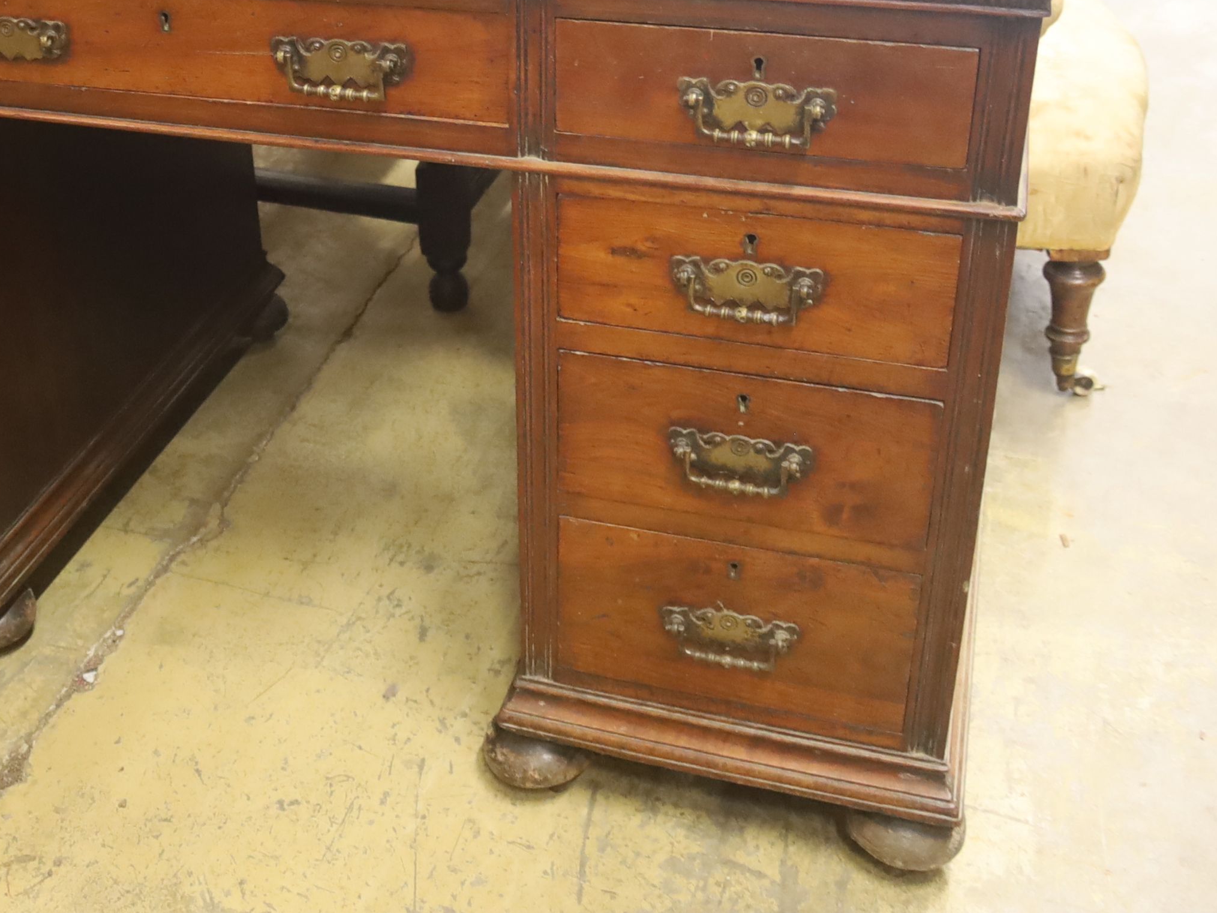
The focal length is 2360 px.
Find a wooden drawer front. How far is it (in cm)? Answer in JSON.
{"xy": [203, 42], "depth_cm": 188.0}
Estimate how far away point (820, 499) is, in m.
1.863
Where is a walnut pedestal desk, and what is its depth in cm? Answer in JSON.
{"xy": [372, 0], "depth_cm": 181.5}
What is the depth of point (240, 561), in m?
2.360
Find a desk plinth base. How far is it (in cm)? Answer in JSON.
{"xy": [757, 759], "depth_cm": 195.7}
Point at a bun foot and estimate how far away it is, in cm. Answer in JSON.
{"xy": [904, 841], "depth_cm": 192.5}
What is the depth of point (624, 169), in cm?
179.3
